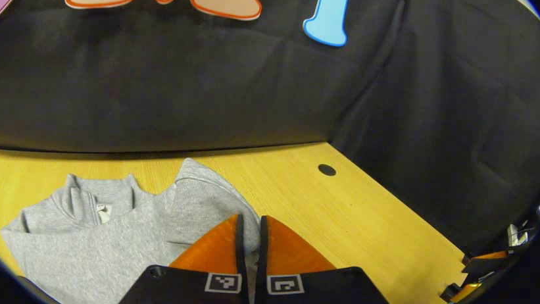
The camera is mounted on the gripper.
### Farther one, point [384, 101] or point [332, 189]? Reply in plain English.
That's point [384, 101].

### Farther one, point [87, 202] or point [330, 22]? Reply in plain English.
That's point [330, 22].

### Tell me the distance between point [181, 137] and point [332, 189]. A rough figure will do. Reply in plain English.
Looks like 34 centimetres.

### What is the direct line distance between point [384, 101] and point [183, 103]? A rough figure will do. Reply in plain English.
Around 63 centimetres, point to point.

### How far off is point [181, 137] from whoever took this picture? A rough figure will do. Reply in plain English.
Around 37 centimetres.

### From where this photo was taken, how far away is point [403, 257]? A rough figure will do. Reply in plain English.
30 centimetres.

